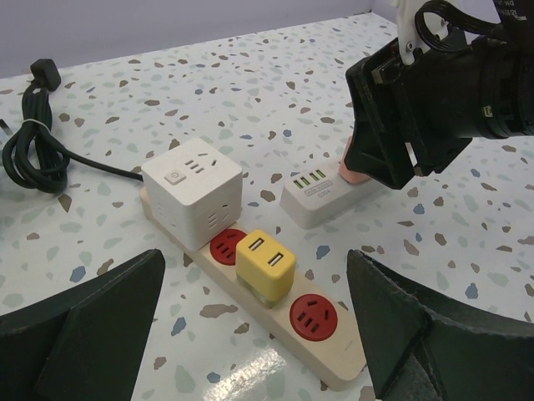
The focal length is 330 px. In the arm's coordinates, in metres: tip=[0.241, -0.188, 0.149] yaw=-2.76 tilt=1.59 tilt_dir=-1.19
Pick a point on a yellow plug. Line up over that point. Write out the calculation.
Yellow plug: pixel (264, 262)
Where the gripper would land: (248, 356)
Gap right in the image: about 0.008 m
Gap up in the image: about 0.037 m
Image right, in the arm's axes = (cos(yaw), sin(yaw)) = (cos(-2.76), sin(-2.76)) = (-0.928, -0.372)
Image up, in the arm's axes = (-sin(yaw), cos(yaw)) = (0.372, -0.928)
Move = gap right * image right + gap up * image up = 0.008 * (-0.928, -0.372) + 0.037 * (0.372, -0.928) = (0.006, -0.037) m
New position = tip + move = (0.241, -0.188) + (0.006, -0.037) = (0.247, -0.225) m
Length of the move = sqrt(0.006^2 + (-0.037)^2) = 0.037 m
Already lined up (within 0.02 m)? 0.037 >= 0.02, so no
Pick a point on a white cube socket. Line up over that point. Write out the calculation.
White cube socket: pixel (193, 184)
Where the gripper would land: (248, 356)
Gap right in the image: about -0.045 m
Gap up in the image: about 0.092 m
Image right, in the arm's axes = (cos(yaw), sin(yaw)) = (cos(-2.76), sin(-2.76)) = (-0.928, -0.372)
Image up, in the arm's axes = (-sin(yaw), cos(yaw)) = (0.372, -0.928)
Move = gap right * image right + gap up * image up = -0.045 * (-0.928, -0.372) + 0.092 * (0.372, -0.928) = (0.076, -0.069) m
New position = tip + move = (0.241, -0.188) + (0.076, -0.069) = (0.317, -0.257) m
Length of the move = sqrt(0.076^2 + (-0.069)^2) = 0.103 m
Already lined up (within 0.02 m)? 0.103 >= 0.02, so no
